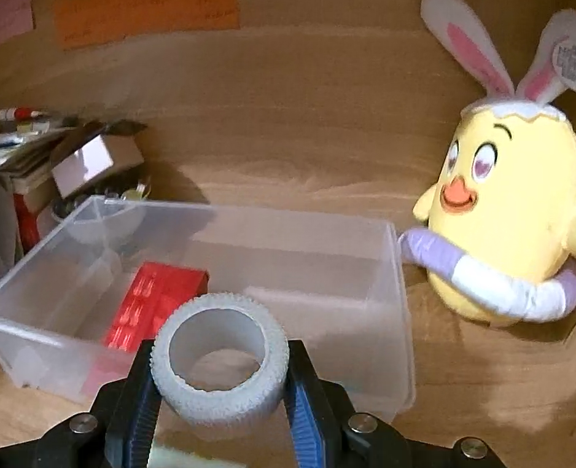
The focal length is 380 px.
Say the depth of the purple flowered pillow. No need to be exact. no purple flowered pillow visible
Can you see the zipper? no
